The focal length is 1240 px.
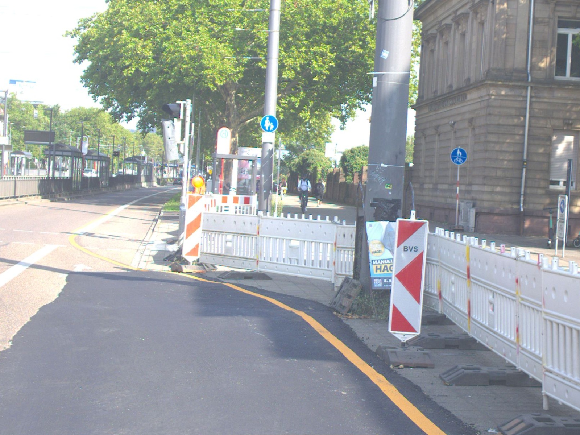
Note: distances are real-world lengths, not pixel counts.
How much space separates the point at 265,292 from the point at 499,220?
2809 cm

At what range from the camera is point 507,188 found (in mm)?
43510

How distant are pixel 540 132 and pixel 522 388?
34.5 meters

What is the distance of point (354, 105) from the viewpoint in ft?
257

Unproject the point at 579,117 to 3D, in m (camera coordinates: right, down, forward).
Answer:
(10.13, -3.49, 43.38)

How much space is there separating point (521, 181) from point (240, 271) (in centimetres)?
2485

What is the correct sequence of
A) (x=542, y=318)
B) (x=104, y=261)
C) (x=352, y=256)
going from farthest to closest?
(x=104, y=261) > (x=352, y=256) > (x=542, y=318)

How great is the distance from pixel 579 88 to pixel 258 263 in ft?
83.9

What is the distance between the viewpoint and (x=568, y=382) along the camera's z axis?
28.3 ft

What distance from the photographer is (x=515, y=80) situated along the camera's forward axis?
43346 mm

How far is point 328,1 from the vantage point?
55.9 m

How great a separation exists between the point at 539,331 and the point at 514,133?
34.4 metres

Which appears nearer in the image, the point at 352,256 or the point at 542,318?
the point at 542,318

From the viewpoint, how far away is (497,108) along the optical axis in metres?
43.8

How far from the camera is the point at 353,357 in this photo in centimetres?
1085

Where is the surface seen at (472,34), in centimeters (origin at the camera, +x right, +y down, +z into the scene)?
(737, -733, 4996)

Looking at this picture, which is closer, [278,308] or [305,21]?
[278,308]

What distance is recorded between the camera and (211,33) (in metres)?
55.4

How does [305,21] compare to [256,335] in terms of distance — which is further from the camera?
[305,21]

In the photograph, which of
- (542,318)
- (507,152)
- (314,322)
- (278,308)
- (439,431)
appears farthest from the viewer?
(507,152)

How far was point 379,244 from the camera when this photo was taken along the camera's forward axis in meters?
14.8

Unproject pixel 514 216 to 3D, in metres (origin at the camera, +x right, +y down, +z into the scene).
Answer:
(7.88, -0.02, 43.46)

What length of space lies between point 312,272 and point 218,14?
43064 mm
